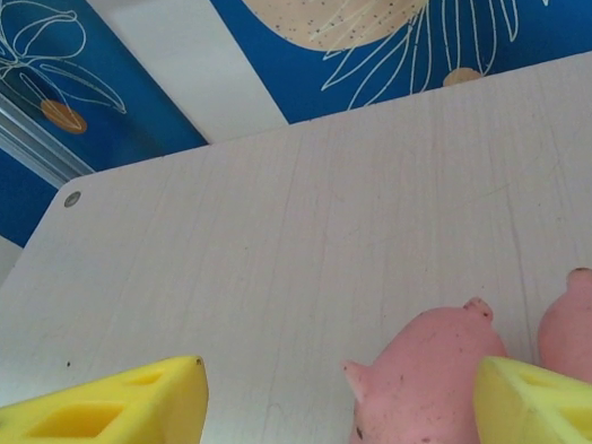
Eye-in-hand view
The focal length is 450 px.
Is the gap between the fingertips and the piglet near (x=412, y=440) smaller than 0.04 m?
Yes.
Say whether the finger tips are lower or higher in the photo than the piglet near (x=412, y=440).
Higher.
